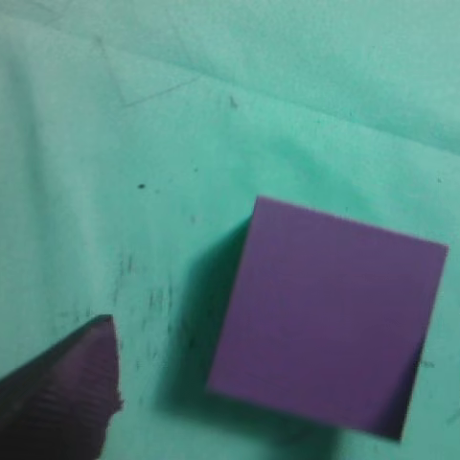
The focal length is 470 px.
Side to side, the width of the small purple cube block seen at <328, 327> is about 2.2 inches.
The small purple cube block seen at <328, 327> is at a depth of 5.3 inches.
